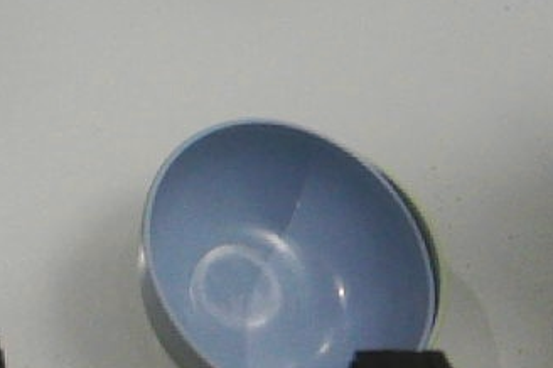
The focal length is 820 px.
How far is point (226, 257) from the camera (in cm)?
42.3
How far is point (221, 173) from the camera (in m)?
0.40
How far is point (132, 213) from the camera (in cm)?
44.3
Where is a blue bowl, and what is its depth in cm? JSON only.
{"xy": [290, 259], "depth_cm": 42.1}
